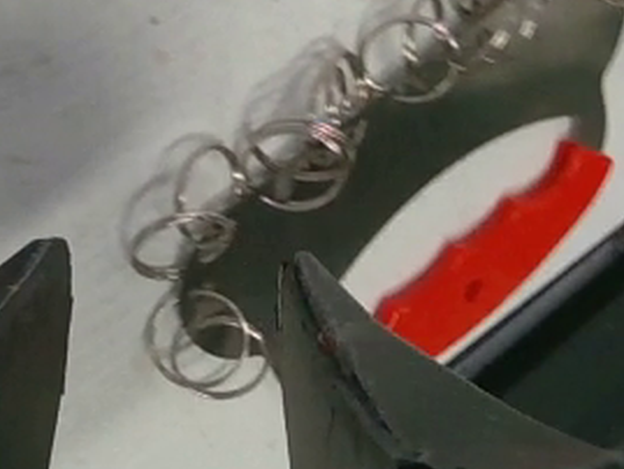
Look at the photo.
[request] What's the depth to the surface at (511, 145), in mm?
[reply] Close to 259 millimetres.
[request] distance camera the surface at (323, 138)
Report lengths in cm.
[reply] The depth is 21.5 centimetres.
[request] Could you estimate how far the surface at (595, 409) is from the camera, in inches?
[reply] Estimated at 13.6 inches.
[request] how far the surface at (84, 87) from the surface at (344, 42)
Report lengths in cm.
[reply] roughly 6.5 centimetres
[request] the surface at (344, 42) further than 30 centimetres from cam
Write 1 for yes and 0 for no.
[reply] 0
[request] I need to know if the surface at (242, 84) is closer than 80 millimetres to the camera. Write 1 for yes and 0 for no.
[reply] 0
